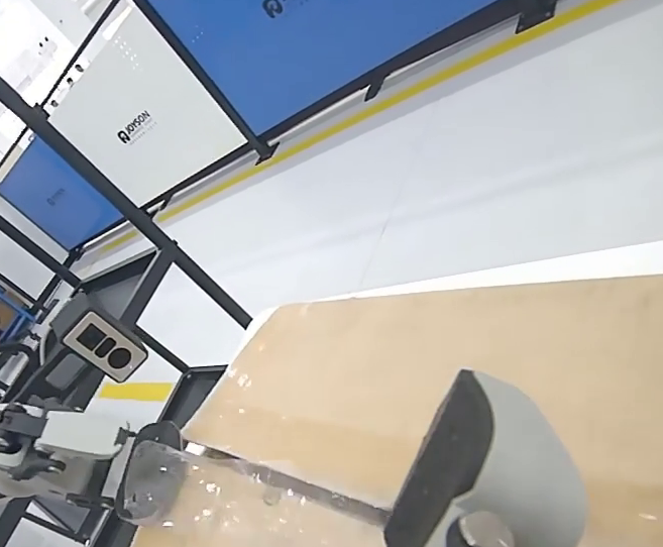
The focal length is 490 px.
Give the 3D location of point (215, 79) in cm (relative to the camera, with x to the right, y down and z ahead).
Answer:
(-63.2, -102.1, 271.1)

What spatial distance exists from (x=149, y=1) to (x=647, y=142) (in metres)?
2.256

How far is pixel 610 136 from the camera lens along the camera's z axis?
149.6 centimetres

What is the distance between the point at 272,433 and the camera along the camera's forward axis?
0.253 metres

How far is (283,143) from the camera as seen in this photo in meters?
2.964

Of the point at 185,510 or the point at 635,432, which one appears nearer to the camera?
the point at 635,432

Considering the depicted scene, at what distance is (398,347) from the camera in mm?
249

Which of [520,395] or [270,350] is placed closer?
[520,395]

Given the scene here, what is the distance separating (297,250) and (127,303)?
1.355m

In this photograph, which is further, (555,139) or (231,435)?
(555,139)

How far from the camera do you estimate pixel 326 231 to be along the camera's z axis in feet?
6.552

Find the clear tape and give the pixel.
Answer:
[243, 495]

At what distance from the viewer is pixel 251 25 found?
2.467m

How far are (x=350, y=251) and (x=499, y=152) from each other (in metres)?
0.552

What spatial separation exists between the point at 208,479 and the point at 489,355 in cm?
15.5

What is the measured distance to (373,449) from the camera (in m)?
0.213

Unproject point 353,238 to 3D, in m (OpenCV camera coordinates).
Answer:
(0.068, -0.096, 1.861)

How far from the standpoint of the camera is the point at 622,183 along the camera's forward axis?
135.5cm
